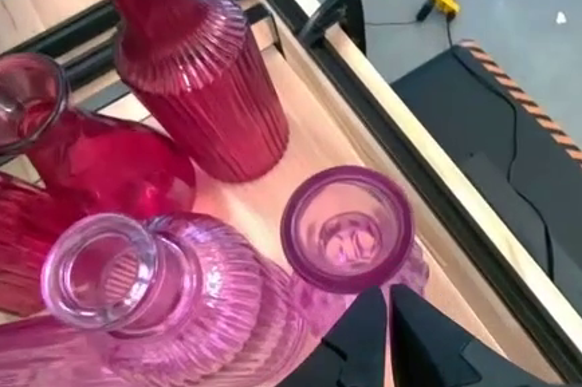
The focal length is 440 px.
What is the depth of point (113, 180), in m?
0.202
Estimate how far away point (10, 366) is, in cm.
13.3
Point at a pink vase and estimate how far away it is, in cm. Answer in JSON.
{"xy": [188, 55], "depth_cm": 16.9}
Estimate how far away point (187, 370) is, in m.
0.134
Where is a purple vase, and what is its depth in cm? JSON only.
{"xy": [352, 248], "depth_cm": 12.6}
